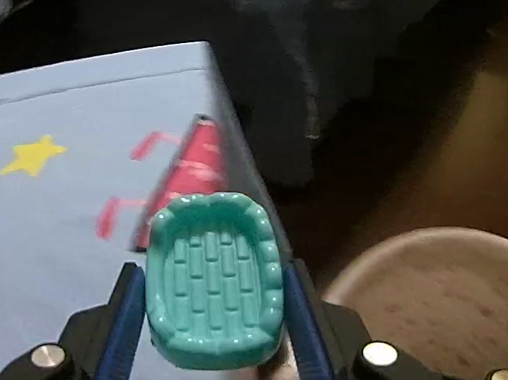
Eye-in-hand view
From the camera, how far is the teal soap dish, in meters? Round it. 0.11 metres.
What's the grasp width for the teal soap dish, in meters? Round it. 0.04 metres.
